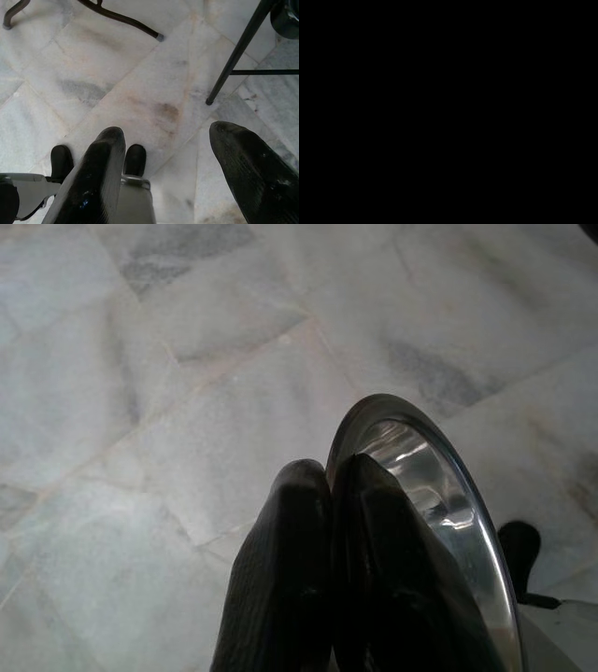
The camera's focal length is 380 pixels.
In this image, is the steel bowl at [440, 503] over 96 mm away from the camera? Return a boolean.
true
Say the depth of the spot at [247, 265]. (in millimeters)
around 705 mm
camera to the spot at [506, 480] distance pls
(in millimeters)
around 637 mm
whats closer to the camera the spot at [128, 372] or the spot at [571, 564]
the spot at [571, 564]
